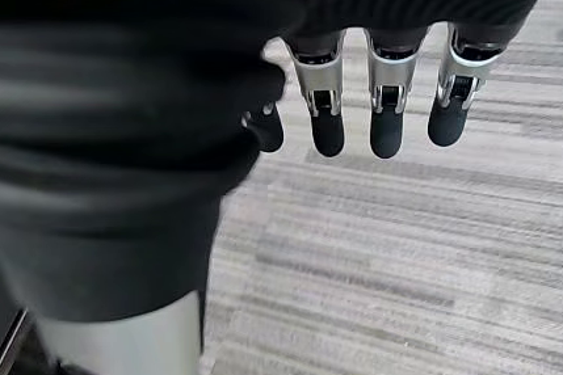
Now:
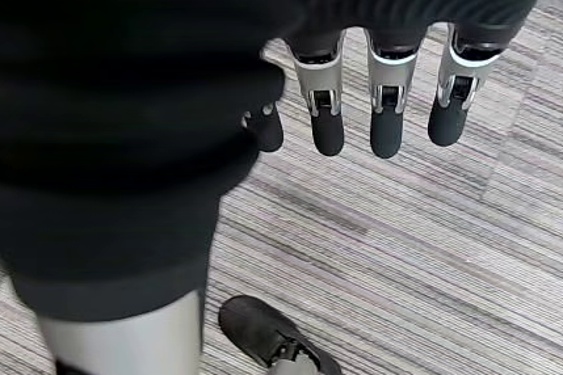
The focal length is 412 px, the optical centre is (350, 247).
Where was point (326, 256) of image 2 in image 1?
[420, 334]
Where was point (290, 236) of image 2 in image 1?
[382, 321]
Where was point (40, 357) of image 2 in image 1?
out of view
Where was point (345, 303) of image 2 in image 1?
out of view
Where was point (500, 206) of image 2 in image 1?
out of view
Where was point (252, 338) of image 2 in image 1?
out of view
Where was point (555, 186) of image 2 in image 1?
out of view
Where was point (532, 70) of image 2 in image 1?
out of view
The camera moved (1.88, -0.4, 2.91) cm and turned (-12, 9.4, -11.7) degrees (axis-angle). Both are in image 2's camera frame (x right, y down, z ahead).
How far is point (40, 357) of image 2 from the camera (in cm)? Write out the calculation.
Match in image 1: out of view, so can't triangulate
Depth by eye ≈ 52.5 cm
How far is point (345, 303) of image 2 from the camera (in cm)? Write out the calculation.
Match in image 1: out of view, so can't triangulate
Depth by eye ≈ 53.9 cm
